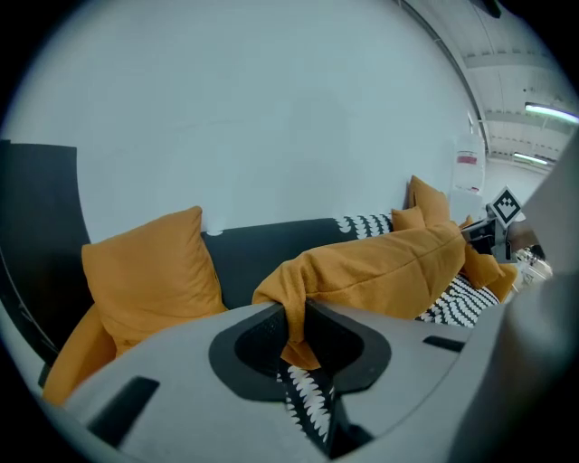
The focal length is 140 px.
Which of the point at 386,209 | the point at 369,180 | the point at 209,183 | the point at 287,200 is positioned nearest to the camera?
the point at 209,183

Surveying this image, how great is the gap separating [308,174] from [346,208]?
182 millimetres

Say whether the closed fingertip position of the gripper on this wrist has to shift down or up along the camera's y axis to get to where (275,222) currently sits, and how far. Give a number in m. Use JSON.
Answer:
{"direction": "up", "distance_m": 0.085}

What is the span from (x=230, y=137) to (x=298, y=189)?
0.232 meters

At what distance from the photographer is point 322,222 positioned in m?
0.412

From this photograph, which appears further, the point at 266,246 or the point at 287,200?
the point at 287,200

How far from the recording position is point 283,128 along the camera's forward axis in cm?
31.8

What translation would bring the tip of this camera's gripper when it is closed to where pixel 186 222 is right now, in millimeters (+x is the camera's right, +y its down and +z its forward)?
(-238, -75, 146)

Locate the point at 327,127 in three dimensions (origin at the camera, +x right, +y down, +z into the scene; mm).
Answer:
(105, -320, 347)

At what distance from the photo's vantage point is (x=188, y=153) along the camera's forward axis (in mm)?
267

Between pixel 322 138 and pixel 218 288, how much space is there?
0.494 m

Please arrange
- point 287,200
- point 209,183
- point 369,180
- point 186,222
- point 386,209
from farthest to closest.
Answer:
point 386,209, point 369,180, point 287,200, point 209,183, point 186,222

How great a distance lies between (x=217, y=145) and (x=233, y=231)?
0.742ft

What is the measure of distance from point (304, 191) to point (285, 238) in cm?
15.1

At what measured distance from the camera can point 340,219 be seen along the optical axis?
1.424 ft

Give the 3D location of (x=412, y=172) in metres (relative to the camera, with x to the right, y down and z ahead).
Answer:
(0.600, -0.301, 0.516)

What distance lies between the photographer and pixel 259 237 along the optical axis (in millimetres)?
349

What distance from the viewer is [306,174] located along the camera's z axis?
1.241 ft

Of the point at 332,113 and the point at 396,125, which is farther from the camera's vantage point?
the point at 396,125

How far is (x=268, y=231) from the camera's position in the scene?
0.362m

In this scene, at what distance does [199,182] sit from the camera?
0.300 meters

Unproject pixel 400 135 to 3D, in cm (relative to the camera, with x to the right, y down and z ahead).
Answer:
(47.4, -42.9, 43.0)

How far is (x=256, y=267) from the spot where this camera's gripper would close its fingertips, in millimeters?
250

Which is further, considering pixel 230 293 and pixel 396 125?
pixel 396 125

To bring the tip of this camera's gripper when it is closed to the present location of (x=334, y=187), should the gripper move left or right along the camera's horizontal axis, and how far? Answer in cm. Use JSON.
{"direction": "right", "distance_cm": 12.8}

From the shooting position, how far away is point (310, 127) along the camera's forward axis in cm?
33.5

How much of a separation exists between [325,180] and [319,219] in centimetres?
12.3
